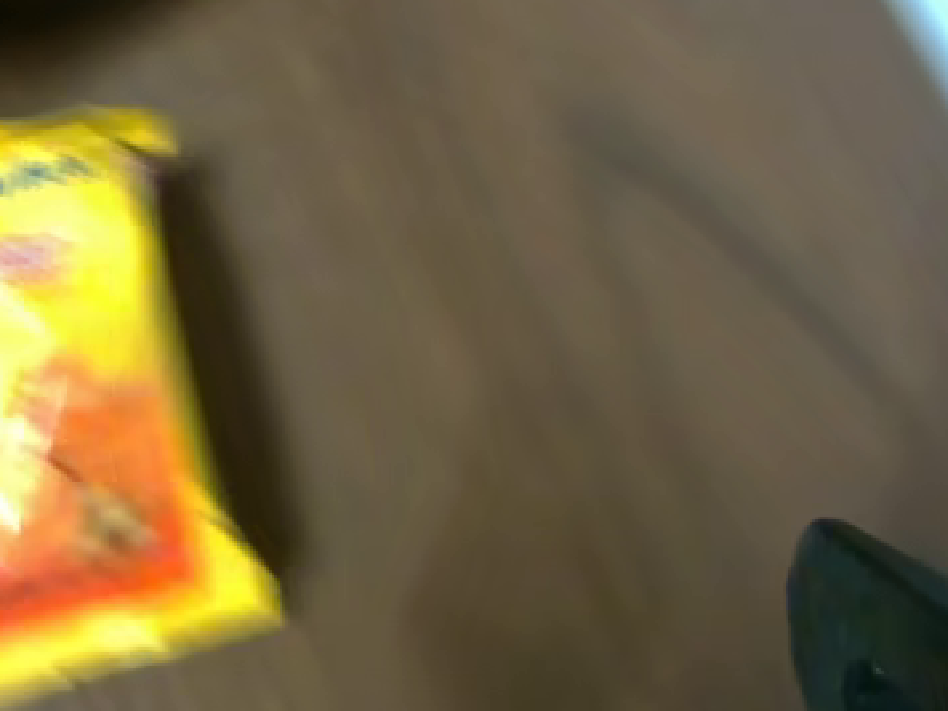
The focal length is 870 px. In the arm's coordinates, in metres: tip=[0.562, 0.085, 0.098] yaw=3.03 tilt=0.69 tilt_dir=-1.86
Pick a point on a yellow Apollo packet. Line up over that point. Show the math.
Yellow Apollo packet: pixel (113, 576)
Where the gripper would land: (294, 542)
Gap right in the image: about -0.037 m
Gap up in the image: about -0.005 m
Image right, in the arm's axes = (cos(yaw), sin(yaw)) = (cos(3.03), sin(3.03)) = (-0.994, 0.111)
Image up, in the arm's axes = (-sin(yaw), cos(yaw)) = (-0.111, -0.994)
Move = gap right * image right + gap up * image up = -0.037 * (-0.994, 0.111) + (-0.005) * (-0.111, -0.994) = (0.037, 0.001) m
Goal = tip + move = (0.562, 0.085) + (0.037, 0.001) = (0.599, 0.086) m
Length of the move = sqrt(0.037^2 + 0.001^2) = 0.037 m
Lined up before the move (within 0.02 m)? 0.037 >= 0.02, so no
